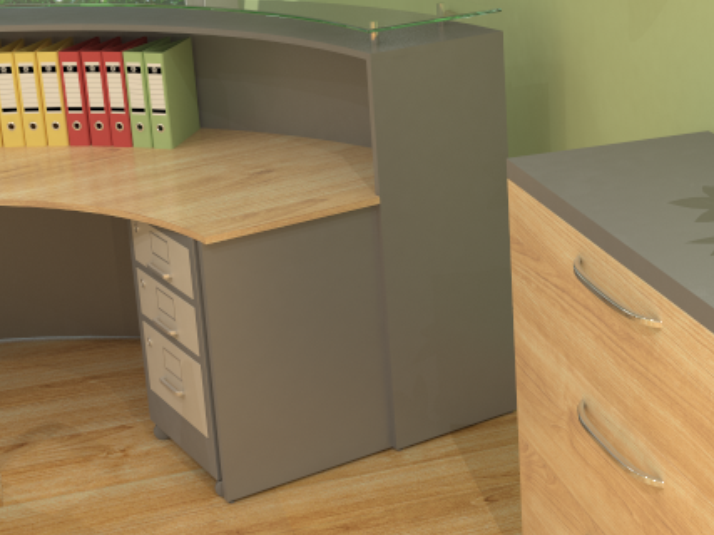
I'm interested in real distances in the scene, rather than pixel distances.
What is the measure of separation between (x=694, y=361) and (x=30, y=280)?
9.93 feet

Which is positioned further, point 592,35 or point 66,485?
point 66,485

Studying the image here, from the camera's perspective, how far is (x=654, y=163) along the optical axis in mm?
2917

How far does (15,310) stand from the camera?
4910 millimetres

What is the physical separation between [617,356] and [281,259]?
4.17 feet

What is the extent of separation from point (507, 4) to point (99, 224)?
1.47 metres

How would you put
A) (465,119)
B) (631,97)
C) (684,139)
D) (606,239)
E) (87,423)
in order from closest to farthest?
(606,239)
(684,139)
(631,97)
(465,119)
(87,423)

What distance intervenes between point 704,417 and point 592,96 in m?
1.65

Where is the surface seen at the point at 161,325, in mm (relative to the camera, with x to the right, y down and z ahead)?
(-494, 144, 3859)

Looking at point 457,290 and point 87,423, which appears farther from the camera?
point 87,423

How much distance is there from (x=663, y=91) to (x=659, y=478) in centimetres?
117

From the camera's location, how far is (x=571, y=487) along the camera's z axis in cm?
294

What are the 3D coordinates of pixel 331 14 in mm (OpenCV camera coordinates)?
(-65, -656, 3829)

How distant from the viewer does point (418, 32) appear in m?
3.83

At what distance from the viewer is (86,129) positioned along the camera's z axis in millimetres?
4396

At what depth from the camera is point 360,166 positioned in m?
4.01

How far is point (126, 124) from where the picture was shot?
14.3 ft

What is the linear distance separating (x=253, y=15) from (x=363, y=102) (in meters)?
0.41

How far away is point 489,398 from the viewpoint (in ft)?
13.4

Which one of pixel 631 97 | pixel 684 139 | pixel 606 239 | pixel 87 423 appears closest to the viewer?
pixel 606 239

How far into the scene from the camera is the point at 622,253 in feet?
8.18

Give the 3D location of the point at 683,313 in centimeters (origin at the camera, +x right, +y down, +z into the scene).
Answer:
(51, 7, 229)

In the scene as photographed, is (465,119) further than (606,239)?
Yes
